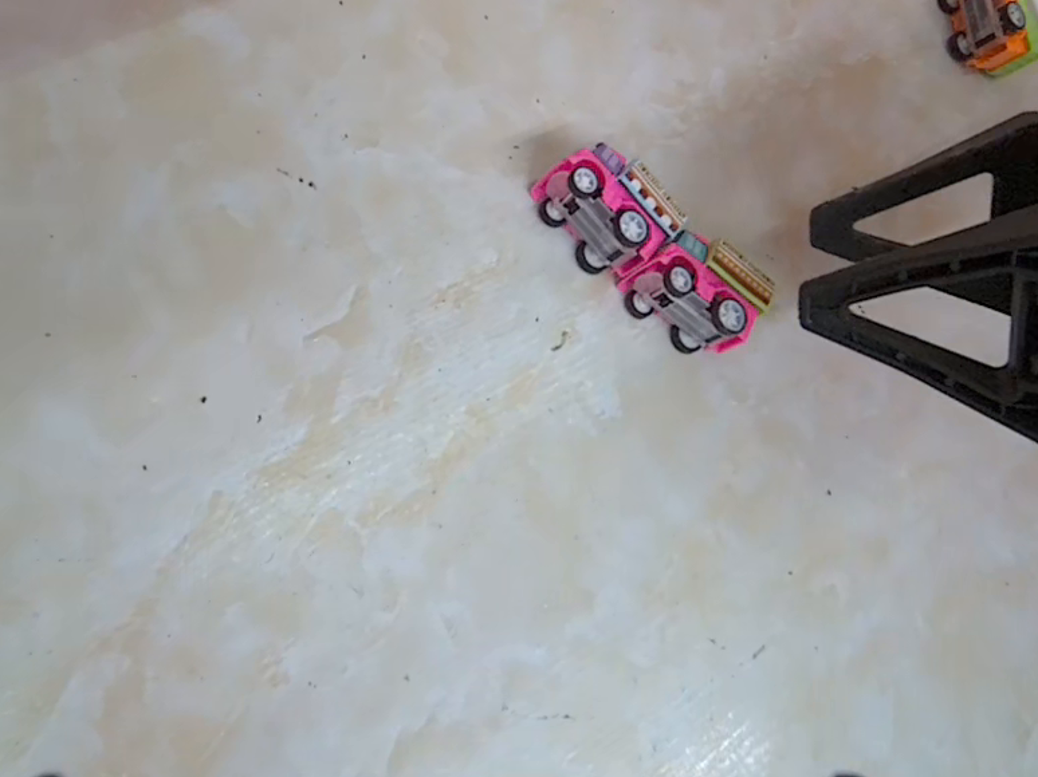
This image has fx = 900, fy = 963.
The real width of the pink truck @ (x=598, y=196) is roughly 44 millimeters.
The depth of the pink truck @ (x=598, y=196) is 323 millimeters.
